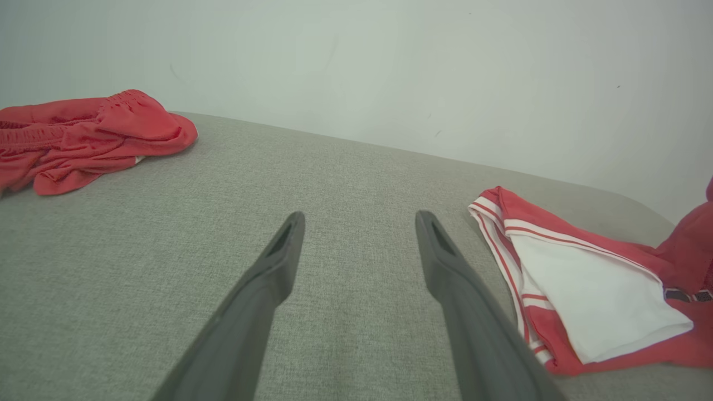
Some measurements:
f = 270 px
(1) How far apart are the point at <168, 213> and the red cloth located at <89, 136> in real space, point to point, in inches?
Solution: 4.7 inches.
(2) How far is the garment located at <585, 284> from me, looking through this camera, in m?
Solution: 0.231 meters.
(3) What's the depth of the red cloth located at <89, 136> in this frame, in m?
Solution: 0.245 meters.
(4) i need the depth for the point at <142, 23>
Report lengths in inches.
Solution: 19.2 inches.
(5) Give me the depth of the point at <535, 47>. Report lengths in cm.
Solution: 54.0 centimeters.
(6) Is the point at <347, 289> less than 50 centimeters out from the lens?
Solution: Yes.
